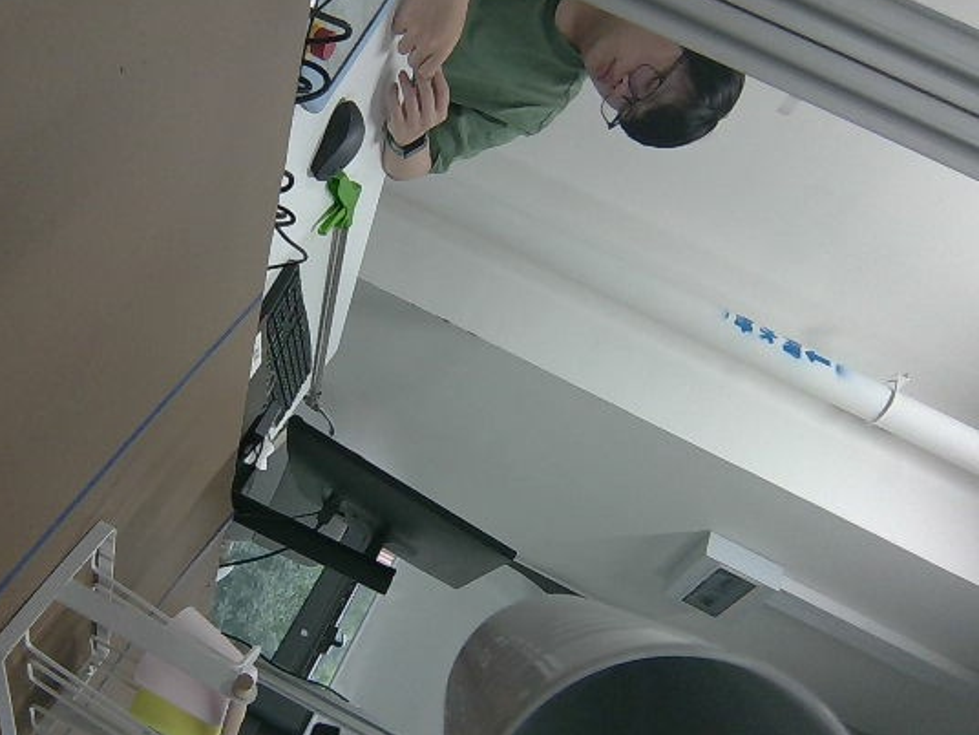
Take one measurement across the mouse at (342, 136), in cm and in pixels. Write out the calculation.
Physical size: about 10.2 cm
Edges: (324, 180), (356, 106)
Size in pixels = sqrt((356 - 324)^2 + (180 - 106)^2) = 81 px
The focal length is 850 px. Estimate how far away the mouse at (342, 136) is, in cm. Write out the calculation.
Distance = focal length * physical size / size in pixels = 850 * 10.2 / 81 = 107.0 cm
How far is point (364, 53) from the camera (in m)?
1.083
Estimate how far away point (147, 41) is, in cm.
42.2
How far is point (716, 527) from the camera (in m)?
2.546
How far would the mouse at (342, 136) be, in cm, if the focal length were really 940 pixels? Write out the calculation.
Distance = focal length * physical size / size in pixels = 940 * 10.2 / 81 = 118.4 cm
